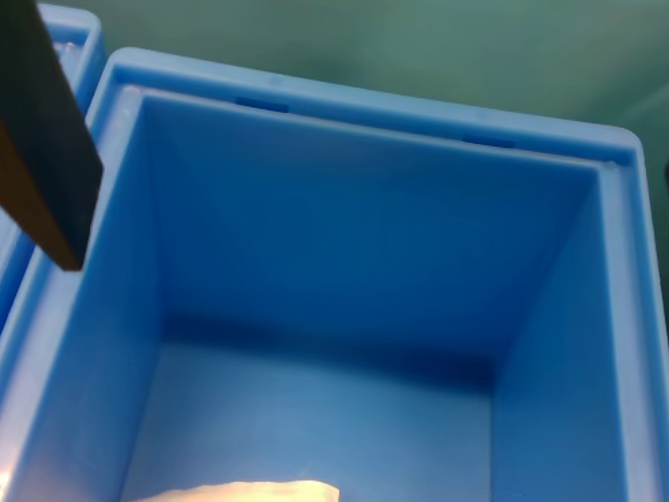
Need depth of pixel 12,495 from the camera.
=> 0.169 m.
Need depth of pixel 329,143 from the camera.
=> 0.237 m.
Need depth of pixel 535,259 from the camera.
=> 0.269 m.
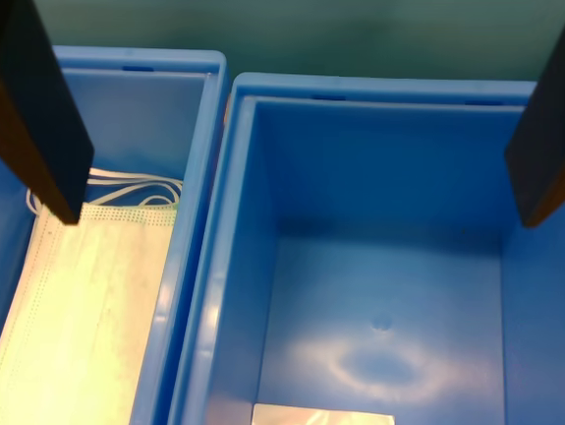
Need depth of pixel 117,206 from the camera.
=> 0.378 m.
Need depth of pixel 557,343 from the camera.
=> 0.242 m.
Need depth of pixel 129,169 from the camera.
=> 0.363 m.
